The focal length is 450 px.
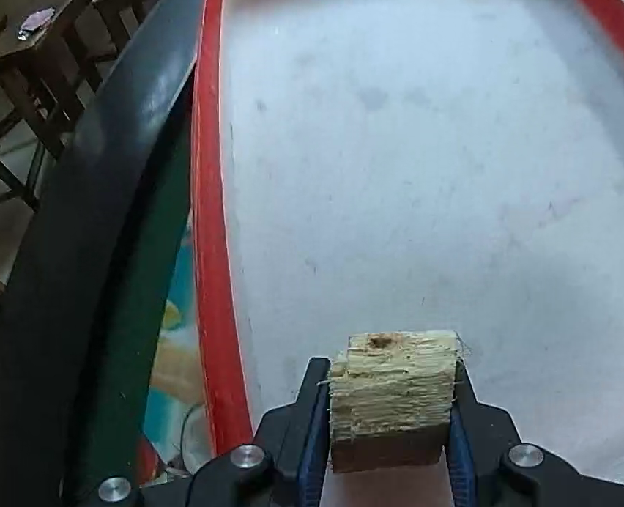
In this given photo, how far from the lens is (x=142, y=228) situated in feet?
0.61

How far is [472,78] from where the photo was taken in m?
0.19

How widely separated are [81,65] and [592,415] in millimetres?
1618

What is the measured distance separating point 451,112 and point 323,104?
56mm

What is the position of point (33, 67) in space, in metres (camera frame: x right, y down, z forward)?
(-0.719, -0.453, 0.906)

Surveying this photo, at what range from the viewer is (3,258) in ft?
3.81

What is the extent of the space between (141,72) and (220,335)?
0.568 feet

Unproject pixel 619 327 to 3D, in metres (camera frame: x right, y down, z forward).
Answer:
(0.108, 0.027, 0.132)

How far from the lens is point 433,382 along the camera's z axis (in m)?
0.10

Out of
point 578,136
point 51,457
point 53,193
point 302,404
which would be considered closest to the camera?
point 302,404

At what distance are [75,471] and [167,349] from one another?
6.2 cm

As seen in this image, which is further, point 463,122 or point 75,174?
point 75,174

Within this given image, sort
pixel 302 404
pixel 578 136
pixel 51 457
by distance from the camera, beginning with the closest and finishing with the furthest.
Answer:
pixel 302 404 → pixel 51 457 → pixel 578 136

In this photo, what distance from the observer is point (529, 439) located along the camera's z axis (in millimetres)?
121

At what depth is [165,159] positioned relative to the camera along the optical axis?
7.91 inches

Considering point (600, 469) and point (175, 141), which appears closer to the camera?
point (600, 469)

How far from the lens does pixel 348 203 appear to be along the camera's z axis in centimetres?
16.7

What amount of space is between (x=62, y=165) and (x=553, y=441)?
250 millimetres

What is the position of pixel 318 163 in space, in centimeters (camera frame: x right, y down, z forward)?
(0.2, -3.6, 17.6)

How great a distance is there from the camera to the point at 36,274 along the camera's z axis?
0.589 ft

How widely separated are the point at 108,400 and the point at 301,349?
0.08 meters

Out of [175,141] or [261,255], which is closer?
[261,255]

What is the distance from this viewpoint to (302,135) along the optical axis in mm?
182
